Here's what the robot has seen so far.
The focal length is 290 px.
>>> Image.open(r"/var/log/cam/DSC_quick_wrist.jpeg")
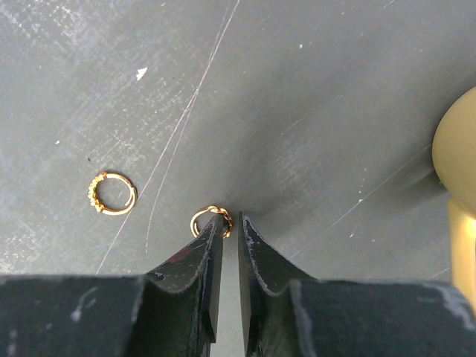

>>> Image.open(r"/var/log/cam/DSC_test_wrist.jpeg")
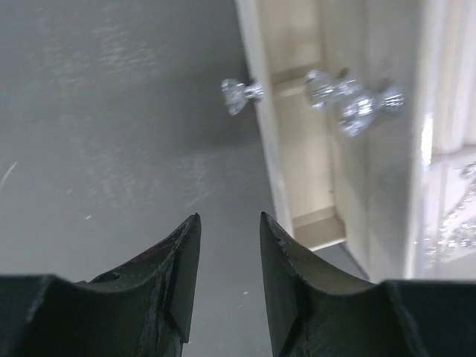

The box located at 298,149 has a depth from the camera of 0.201 m.
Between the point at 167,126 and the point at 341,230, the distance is 0.162 m.
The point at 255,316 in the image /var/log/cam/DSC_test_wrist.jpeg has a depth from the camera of 0.267 m.
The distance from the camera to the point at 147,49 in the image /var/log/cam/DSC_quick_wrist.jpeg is 0.122 m.
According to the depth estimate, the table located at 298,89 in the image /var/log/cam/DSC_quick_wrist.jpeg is 0.130 m from the camera.
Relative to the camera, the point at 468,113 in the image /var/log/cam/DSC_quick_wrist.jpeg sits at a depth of 0.119 m.
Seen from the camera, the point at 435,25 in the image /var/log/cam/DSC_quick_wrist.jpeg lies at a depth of 0.123 m.
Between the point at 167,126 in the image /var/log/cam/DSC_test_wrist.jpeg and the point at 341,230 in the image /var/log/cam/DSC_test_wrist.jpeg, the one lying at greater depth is the point at 341,230 in the image /var/log/cam/DSC_test_wrist.jpeg.
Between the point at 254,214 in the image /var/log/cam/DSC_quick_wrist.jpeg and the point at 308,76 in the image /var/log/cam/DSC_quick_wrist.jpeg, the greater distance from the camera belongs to the point at 254,214 in the image /var/log/cam/DSC_quick_wrist.jpeg.
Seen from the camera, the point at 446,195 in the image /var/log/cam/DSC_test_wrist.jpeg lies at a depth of 0.139 m.
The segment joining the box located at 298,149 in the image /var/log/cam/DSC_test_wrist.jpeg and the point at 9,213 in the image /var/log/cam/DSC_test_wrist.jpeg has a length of 0.190 m.
